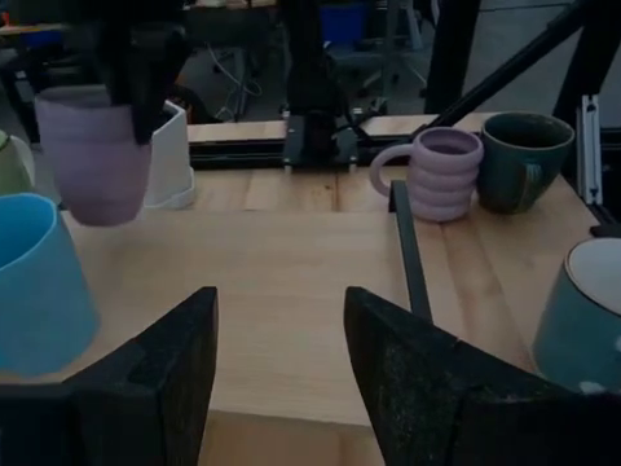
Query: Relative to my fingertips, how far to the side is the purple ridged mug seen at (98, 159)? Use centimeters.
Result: 11.8 cm left
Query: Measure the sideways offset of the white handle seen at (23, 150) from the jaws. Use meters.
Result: 0.205 m left
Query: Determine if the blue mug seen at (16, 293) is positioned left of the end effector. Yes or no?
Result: Yes
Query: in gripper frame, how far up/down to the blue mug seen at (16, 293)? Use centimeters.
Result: 5.2 cm down
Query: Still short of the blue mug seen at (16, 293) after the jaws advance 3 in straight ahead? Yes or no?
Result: Yes
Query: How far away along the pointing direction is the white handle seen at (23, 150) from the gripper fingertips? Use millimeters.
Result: 264 mm
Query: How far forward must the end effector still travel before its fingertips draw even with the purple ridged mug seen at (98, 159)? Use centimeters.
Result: 20.0 cm
